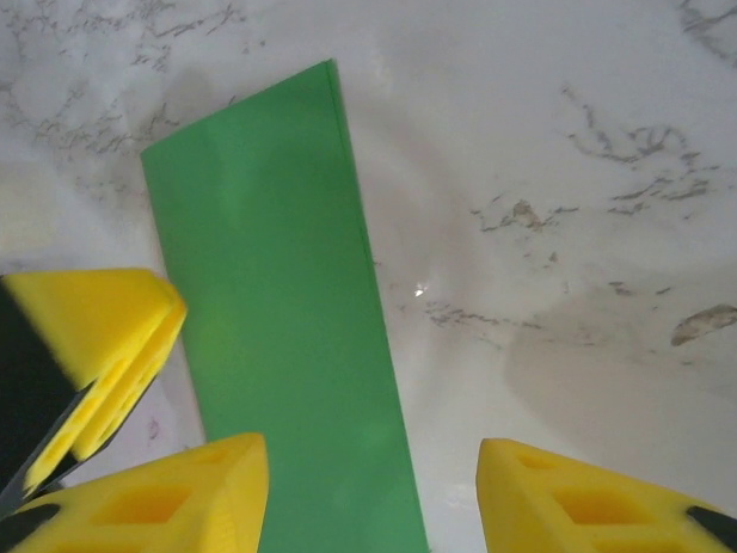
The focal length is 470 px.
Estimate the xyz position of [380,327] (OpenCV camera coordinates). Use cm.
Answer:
(0.4, 1.5, 13.8)

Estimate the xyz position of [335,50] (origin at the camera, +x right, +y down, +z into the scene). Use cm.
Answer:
(-0.9, -6.4, 13.2)

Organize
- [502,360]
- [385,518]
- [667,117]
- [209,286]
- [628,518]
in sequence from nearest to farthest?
[628,518], [667,117], [502,360], [385,518], [209,286]

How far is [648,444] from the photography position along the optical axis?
0.102 meters

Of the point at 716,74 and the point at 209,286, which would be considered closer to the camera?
the point at 716,74

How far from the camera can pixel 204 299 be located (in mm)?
184

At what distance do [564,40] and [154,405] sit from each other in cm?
21.7

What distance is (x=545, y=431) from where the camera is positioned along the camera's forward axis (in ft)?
0.376

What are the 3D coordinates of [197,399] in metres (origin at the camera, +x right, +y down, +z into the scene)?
(-0.072, 0.052, 0.198)

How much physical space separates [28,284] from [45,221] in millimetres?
167

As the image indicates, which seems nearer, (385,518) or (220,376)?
(385,518)

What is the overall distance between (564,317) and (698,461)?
39 mm

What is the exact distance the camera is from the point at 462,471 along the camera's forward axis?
0.130 metres

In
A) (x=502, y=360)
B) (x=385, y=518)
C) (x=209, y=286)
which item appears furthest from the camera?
(x=209, y=286)

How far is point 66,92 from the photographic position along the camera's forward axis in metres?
0.221

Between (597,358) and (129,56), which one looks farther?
(129,56)

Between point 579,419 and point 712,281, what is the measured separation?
0.136 feet

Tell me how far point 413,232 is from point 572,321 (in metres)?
0.046

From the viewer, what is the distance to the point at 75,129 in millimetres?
222

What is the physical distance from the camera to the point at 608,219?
99 millimetres

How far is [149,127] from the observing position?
18.8 cm

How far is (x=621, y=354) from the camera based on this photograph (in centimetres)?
10.2

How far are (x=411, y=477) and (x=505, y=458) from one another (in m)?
0.069
